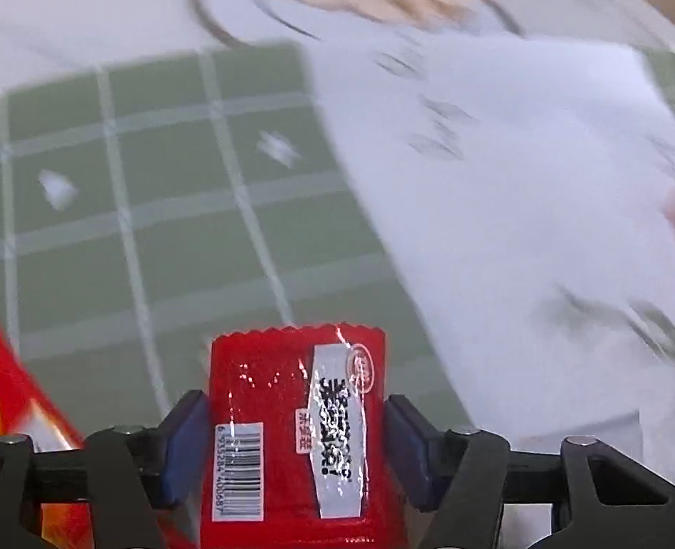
Given the red snack packet at 284,400 and the spot at 440,95, the farther one from the lens is the spot at 440,95.
Between the spot at 565,288 and the spot at 274,349, the nearer to the camera turns out to be the spot at 274,349.
The range from the camera to the spot at 402,415 is 4.6in.
The camera is separated from the spot at 169,295 by 7.3in.
The z-distance from the camera to the spot at 314,19 is 12.4in.
Taking depth into account, the spot at 565,288 and the red snack packet at 284,400 are 6.0in apart.
